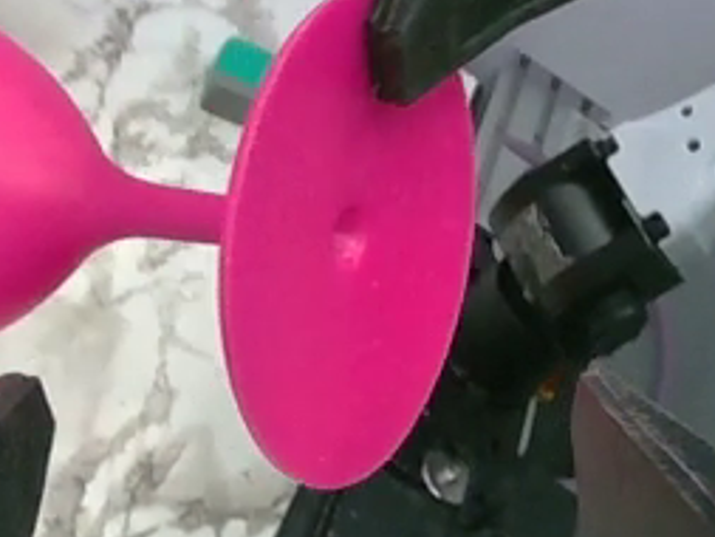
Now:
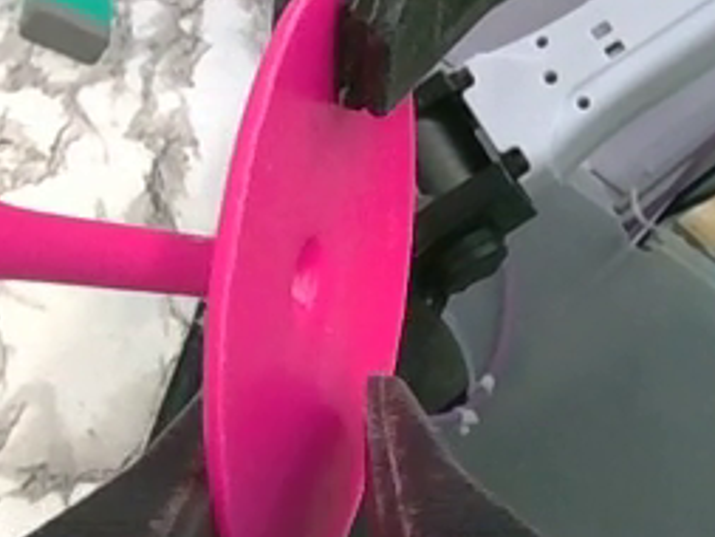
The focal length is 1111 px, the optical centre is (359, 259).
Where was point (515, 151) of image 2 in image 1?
[656, 216]
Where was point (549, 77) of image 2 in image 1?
[692, 145]
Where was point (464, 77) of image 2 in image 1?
[609, 145]
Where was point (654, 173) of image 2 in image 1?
out of view
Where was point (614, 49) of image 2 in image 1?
out of view
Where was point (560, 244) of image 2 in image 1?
out of view
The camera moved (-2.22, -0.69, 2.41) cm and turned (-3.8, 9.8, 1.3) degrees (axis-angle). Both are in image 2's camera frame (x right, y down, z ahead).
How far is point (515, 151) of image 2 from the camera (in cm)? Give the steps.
In image 1: (656, 216)
Lens distortion: small
With the camera's turn undone = (656, 216) rotated by (3.8, -9.8, -1.3) degrees = (459, 140)
Disparity in x = 459 − 515 = -56 px
Pixels from centre = 459 − 359 = 100 px
Depth = (focal length × move right − pixels from centre × move ahead) / disparity = (1111 × (-2.22) − 100 × 2.41) / (-56) = (-2466.42 − 241) / (-56) = -2707.42 / (-56) = 48.3 cm
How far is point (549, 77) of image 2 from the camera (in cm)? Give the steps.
In image 1: (692, 145)
Lens distortion: small
With the camera's turn undone = (692, 145) rotated by (3.8, -9.8, -1.3) degrees = (492, 70)
Disparity in x = 492 − 549 = -57 px
Pixels from centre = 492 − 359 = 133 px
Depth = (focal length × move right − pixels from centre × move ahead) / disparity = (1111 × (-2.22) − 133 × 2.41) / (-57) = (-2466.42 − 320.53) / (-57) = -2786.95 / (-57) = 48.9 cm
